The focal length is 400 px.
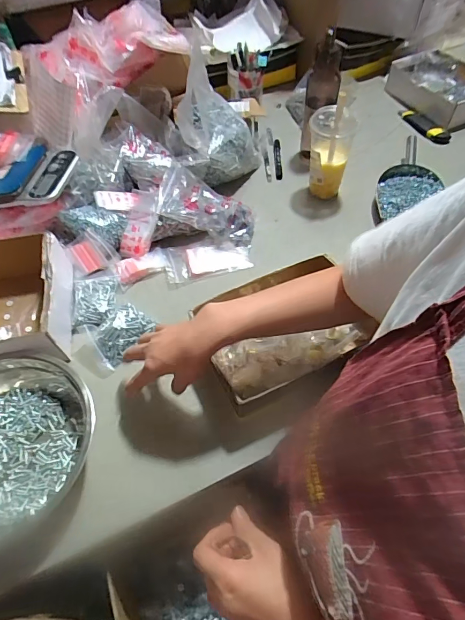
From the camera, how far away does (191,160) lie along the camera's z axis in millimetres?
789

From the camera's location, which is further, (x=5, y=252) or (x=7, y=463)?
(x=5, y=252)

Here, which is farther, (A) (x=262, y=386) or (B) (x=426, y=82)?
(B) (x=426, y=82)

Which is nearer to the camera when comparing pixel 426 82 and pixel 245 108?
pixel 245 108

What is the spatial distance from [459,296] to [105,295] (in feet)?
1.841

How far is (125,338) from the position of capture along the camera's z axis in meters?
0.632

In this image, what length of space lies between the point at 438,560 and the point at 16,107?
2.939 feet

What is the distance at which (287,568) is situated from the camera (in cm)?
37.6

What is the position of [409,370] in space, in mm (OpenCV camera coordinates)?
(120, 41, 268)

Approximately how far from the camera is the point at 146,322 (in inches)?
25.79

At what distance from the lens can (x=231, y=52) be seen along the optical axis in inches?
38.61

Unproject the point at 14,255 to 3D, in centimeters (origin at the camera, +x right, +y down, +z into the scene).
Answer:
(-36.5, -9.1, 66.3)

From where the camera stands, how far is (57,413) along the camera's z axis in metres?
0.578

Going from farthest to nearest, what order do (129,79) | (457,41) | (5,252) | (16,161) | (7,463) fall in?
(457,41), (129,79), (16,161), (5,252), (7,463)

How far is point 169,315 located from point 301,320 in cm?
30.4

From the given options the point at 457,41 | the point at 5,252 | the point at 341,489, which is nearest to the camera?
the point at 341,489

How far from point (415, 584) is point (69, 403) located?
1.627ft

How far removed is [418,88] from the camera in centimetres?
99.8

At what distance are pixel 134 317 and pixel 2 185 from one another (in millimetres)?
359

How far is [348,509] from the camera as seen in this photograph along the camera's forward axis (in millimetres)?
310

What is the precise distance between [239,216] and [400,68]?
0.669 meters

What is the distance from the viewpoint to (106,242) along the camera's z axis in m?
0.737

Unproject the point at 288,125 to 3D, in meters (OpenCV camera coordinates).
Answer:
(0.152, -0.502, 1.076)
